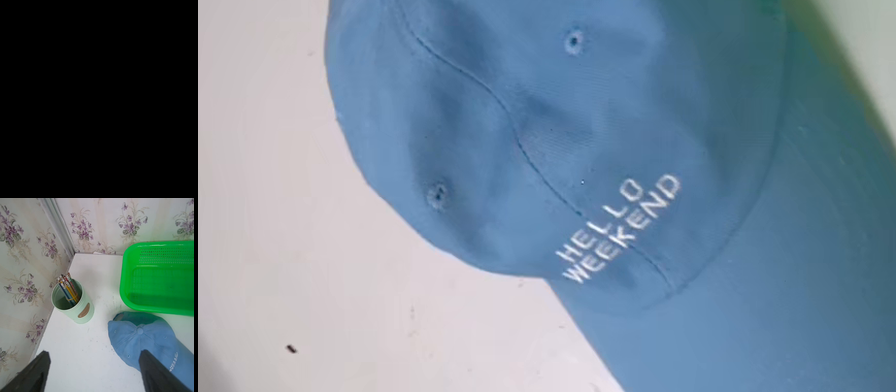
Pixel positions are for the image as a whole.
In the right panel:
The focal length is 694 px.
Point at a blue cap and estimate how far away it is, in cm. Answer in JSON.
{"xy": [580, 103], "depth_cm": 21.5}
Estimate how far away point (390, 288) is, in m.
0.39
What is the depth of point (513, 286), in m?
0.34
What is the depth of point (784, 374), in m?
0.23
